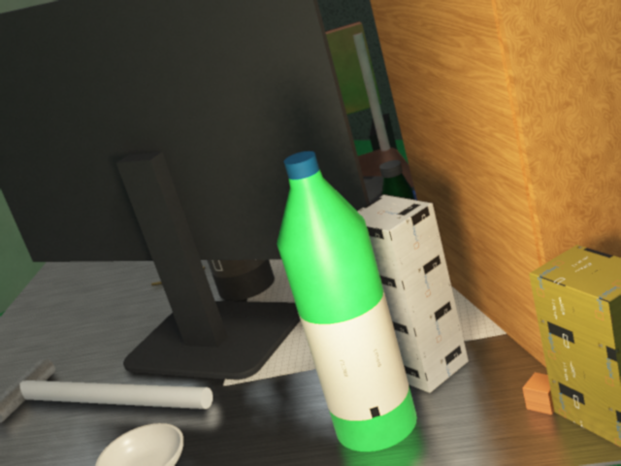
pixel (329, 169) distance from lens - 97.4 cm
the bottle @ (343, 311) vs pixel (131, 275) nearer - The bottle @ (343, 311)
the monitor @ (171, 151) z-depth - 106.6 cm
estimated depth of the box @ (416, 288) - 92.1 cm
